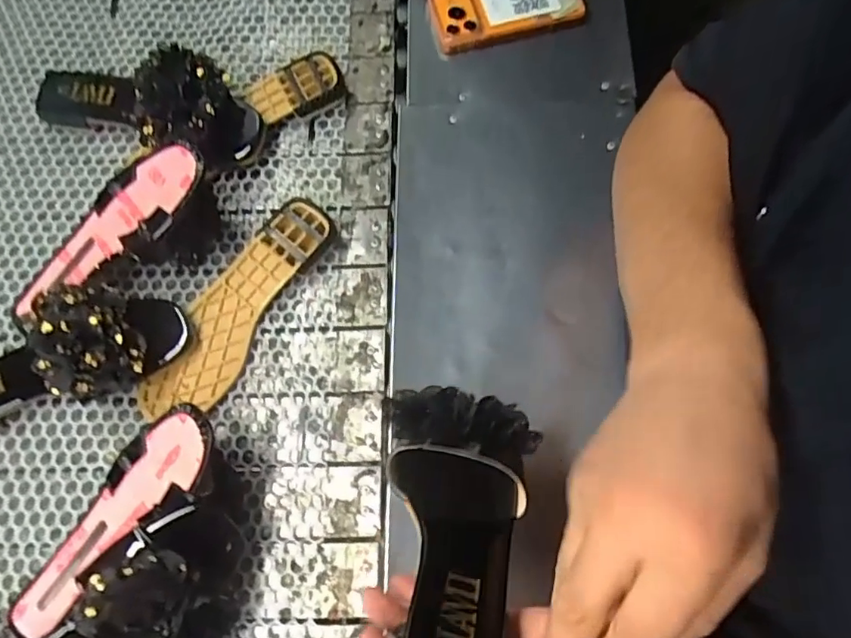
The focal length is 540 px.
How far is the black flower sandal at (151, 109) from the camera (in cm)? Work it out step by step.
Edges: (47, 73), (264, 139)
Physical size: about 23.3 cm
Size in the image = sqrt((264 - 47)^2 + (139 - 73)^2) = 227 px
Depth = focal length * physical size / size in the image = 540 * 23.3 / 227 = 55.4 cm
